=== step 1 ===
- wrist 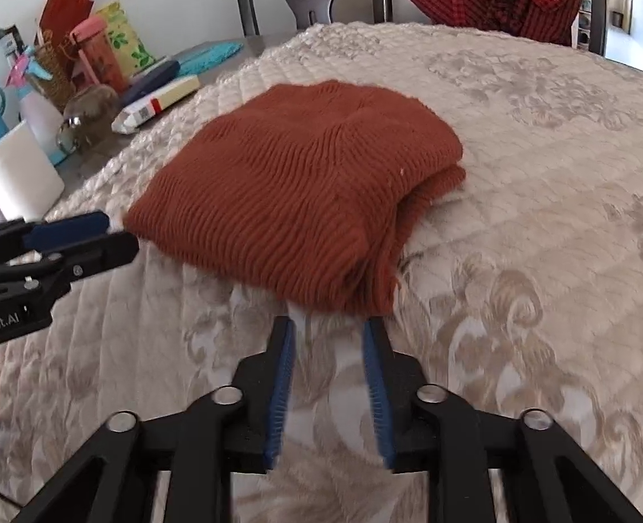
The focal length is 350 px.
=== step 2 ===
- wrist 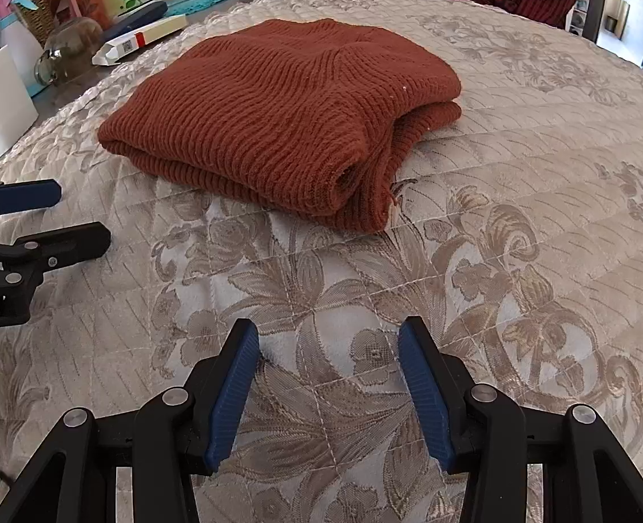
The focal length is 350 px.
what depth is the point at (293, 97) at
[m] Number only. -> 0.137
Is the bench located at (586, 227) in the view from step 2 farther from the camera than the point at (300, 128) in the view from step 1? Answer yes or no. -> no
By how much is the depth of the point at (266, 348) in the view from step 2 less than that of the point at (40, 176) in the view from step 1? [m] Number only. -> 0.182
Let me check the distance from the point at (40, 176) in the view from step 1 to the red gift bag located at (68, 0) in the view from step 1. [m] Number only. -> 0.480
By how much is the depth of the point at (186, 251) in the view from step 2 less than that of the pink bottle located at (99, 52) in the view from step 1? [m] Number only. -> 0.345
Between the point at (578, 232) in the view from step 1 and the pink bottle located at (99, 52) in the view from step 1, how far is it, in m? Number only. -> 0.762
